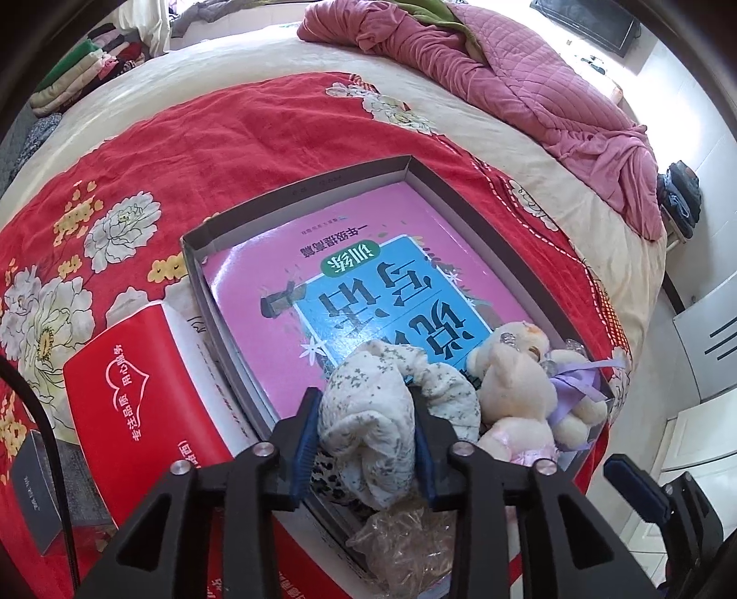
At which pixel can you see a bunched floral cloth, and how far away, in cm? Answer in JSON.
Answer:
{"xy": [368, 414], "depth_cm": 8.8}

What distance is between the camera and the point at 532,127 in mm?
415

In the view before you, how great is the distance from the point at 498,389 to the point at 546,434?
1.30 inches

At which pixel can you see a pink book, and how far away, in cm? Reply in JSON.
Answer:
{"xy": [368, 258], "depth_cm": 22.0}

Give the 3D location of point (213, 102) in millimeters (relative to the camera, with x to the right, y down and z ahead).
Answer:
(-243, -352, 301)

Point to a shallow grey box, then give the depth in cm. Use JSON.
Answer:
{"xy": [294, 193], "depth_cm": 21.2}

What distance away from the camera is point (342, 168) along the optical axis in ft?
0.73

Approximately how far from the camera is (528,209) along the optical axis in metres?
0.29

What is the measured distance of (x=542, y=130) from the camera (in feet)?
1.33

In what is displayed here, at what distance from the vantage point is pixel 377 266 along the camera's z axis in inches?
8.60

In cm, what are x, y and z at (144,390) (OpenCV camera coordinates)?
(-8.5, 2.6, 8.2)

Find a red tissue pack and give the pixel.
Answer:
(119,396)

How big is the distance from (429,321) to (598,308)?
0.23 meters

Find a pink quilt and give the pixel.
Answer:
[506, 78]

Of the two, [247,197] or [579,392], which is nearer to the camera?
[579,392]

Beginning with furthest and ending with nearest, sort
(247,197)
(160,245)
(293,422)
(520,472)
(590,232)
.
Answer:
(590,232) > (247,197) > (160,245) > (293,422) > (520,472)

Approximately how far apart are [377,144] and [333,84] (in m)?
0.24

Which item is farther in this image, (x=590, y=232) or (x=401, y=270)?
(x=590, y=232)

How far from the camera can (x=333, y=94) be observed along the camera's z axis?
0.35m

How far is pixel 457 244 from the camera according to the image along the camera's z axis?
9.57 inches

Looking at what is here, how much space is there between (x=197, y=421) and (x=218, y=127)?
39.4 cm

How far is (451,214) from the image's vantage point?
24.8cm
